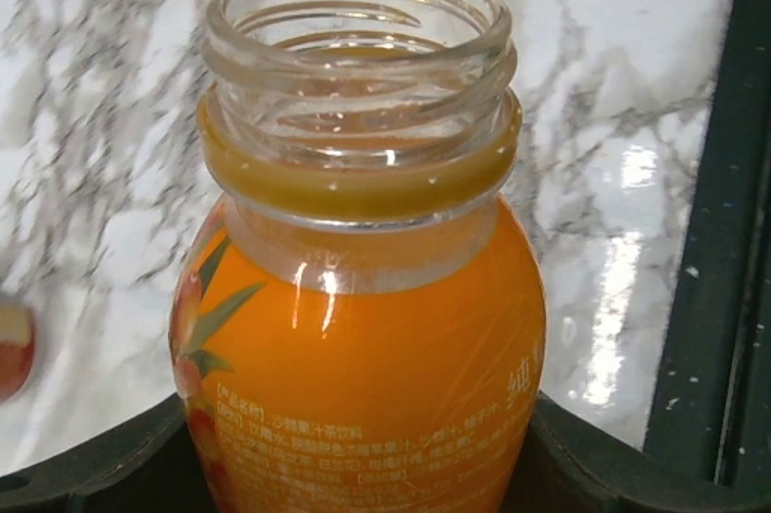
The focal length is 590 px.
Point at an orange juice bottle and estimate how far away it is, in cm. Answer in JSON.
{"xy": [359, 323], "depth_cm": 7.1}
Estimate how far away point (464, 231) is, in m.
0.072
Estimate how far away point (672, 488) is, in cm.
7.2
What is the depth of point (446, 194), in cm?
6.4
